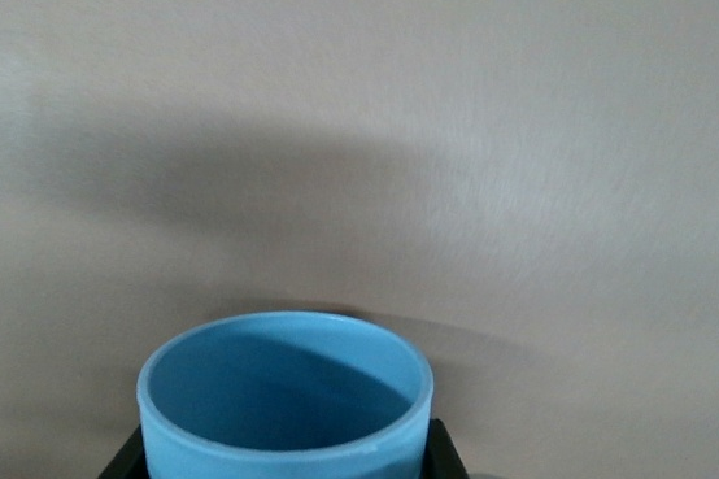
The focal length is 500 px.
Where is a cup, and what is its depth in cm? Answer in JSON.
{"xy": [286, 419], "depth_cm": 17.3}
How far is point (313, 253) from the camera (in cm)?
18.0
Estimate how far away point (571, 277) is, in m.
0.175
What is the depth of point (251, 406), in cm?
16.9
